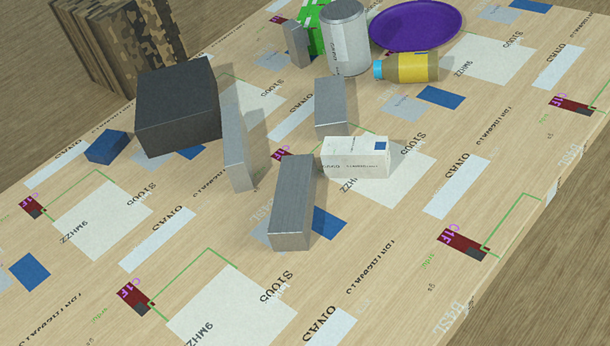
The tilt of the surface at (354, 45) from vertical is 0 degrees.
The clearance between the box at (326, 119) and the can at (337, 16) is 1.1 inches.
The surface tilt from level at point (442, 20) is 1 degree.
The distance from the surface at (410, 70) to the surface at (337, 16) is 5.6 inches.
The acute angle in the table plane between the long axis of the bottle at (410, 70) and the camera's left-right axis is 11 degrees.
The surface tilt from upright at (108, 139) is 90 degrees.
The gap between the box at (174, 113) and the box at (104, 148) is 1.3 inches.
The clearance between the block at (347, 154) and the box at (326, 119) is 1.7 inches.
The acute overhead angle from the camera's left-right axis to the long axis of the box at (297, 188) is 84 degrees.
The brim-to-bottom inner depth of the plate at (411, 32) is 0.5 inches.
